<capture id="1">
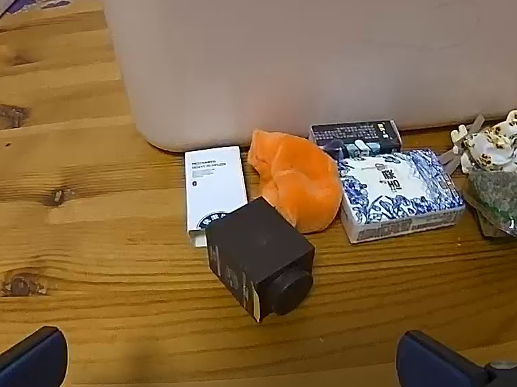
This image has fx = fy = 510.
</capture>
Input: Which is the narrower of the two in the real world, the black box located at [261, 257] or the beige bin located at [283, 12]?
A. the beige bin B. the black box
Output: B
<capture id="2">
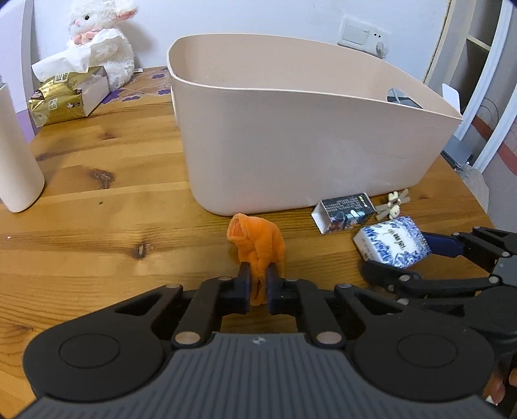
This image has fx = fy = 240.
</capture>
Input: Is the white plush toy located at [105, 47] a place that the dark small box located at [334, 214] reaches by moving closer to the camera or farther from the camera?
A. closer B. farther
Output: B
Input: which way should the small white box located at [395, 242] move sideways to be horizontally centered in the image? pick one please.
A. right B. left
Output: B
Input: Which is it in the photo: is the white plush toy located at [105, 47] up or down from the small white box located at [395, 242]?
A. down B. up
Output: B
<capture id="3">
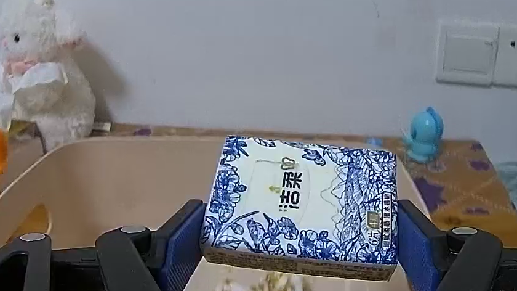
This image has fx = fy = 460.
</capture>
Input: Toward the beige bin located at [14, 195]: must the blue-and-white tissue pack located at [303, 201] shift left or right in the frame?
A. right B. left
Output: B
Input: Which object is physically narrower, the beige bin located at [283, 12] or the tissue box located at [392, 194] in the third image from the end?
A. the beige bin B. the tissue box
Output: B
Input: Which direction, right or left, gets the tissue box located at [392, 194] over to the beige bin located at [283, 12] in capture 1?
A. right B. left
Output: B
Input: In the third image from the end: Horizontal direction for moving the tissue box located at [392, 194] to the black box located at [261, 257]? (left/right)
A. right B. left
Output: B
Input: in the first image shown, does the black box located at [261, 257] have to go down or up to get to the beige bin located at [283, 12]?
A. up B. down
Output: A
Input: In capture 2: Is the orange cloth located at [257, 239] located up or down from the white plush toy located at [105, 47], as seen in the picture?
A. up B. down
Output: B
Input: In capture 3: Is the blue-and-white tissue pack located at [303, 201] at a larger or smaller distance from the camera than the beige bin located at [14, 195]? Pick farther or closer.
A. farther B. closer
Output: B
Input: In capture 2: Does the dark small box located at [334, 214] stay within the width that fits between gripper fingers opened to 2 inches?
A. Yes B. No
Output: A
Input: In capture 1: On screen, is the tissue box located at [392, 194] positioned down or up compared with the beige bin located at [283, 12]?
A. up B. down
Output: B
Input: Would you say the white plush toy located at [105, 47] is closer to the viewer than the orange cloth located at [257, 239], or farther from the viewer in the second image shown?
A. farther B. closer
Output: A
